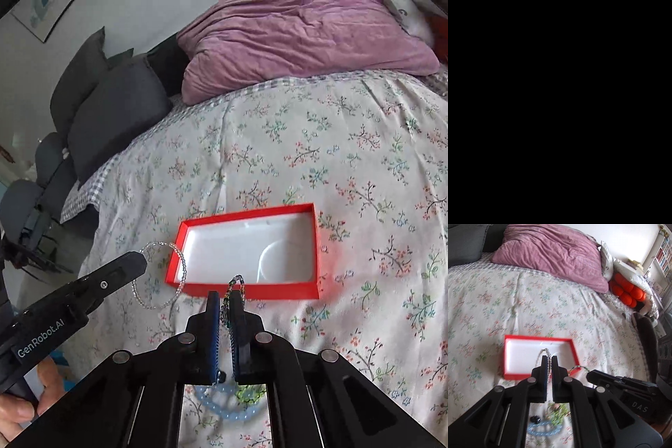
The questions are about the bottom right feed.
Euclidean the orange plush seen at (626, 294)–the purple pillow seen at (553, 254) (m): 0.694
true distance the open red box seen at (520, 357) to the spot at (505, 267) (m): 0.454
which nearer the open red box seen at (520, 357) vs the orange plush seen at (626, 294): open red box
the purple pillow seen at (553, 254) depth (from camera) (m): 0.487
